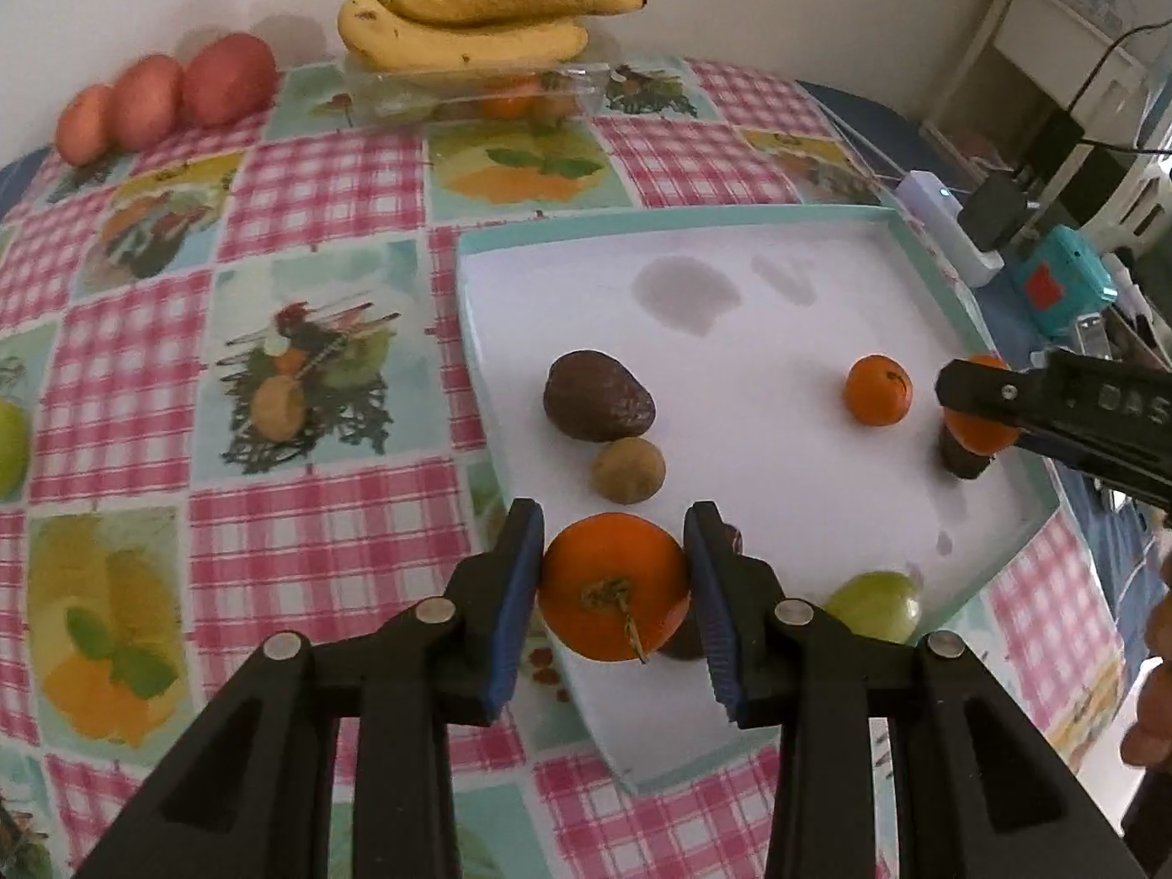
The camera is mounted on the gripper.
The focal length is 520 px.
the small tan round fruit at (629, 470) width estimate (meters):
0.027
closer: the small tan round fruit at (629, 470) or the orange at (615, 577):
orange
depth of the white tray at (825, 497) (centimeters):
21.1
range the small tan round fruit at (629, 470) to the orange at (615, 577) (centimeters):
7.8
